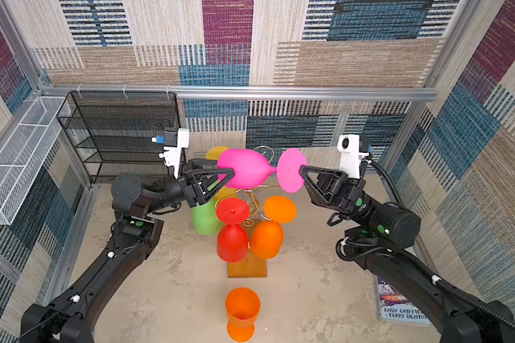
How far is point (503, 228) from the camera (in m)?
0.739
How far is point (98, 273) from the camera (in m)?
0.503
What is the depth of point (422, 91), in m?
0.981
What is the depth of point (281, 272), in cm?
97.2
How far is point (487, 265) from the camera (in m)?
0.788
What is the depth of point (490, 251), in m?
0.779
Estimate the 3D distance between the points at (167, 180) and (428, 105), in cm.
91.2
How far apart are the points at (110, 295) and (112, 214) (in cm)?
65.7
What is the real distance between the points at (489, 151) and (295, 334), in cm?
68.0
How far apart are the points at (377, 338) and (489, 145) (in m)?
0.572
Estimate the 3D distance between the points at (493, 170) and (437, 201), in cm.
22.4
